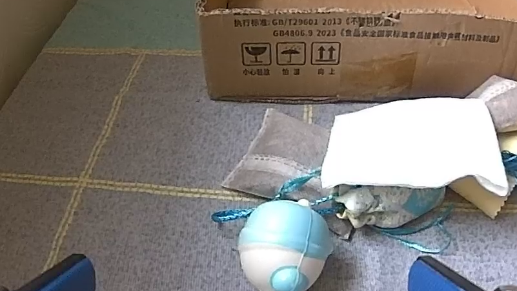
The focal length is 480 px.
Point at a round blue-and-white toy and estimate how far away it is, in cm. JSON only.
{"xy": [284, 243], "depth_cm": 22.8}
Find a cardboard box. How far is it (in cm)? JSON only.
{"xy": [395, 30], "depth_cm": 31.6}
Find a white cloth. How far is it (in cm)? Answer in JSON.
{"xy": [406, 141], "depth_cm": 27.2}
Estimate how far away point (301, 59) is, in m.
0.337
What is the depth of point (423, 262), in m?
0.130
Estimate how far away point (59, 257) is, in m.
0.271
